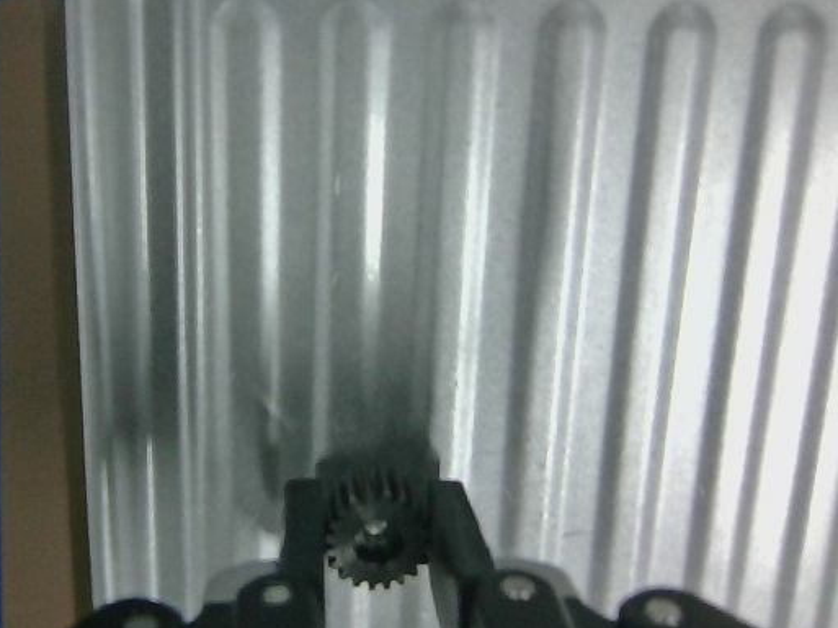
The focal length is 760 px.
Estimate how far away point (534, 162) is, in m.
0.148
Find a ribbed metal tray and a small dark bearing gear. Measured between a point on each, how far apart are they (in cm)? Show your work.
Ribbed metal tray: at (454, 152), depth ≈ 14.8 cm
Small dark bearing gear: at (378, 529), depth ≈ 14.8 cm
Gap in the image plane ≈ 7.5 cm
Depth gap = 14.8 - 14.8 = 0.0 cm
Total distance = sqrt(gap in the image plane^2 + depth gap^2) = sqrt(7.5^2 + 0.0^2) = 7.5 cm
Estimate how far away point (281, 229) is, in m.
0.152
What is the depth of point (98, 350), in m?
0.156
